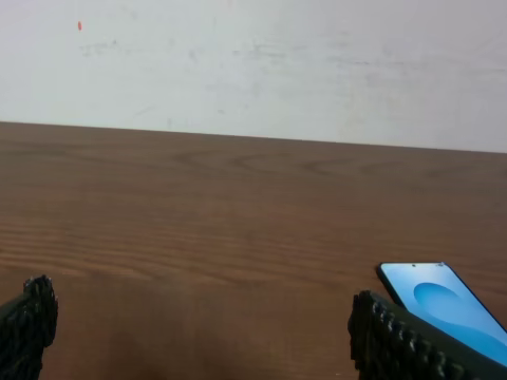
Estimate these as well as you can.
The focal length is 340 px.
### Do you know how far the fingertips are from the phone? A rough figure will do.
315 mm

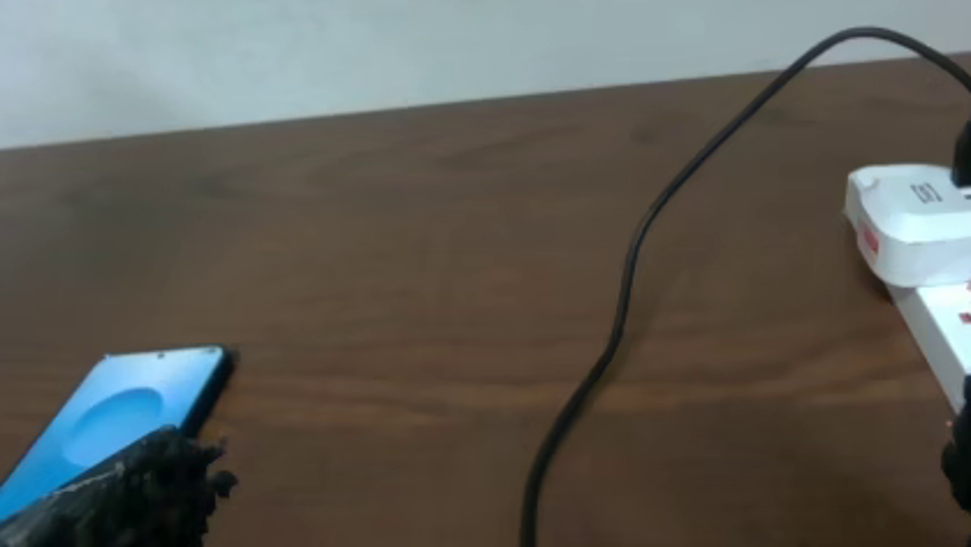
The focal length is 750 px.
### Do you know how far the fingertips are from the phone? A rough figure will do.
330 mm

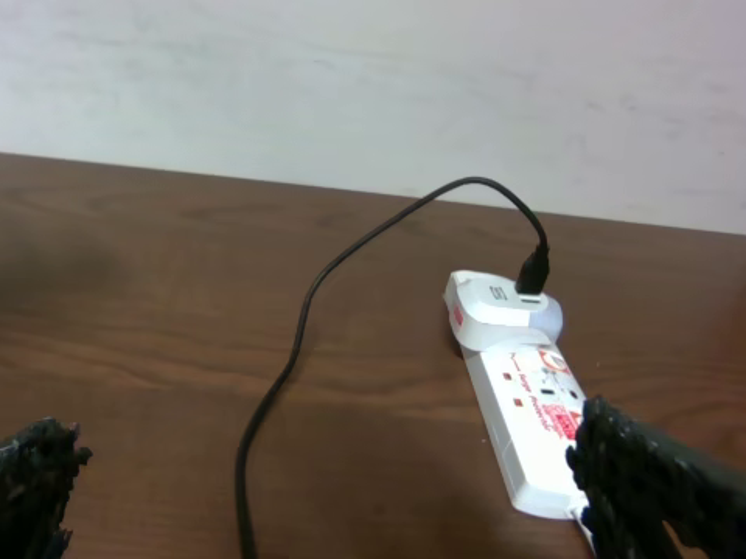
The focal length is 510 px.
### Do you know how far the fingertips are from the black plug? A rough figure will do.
325 mm

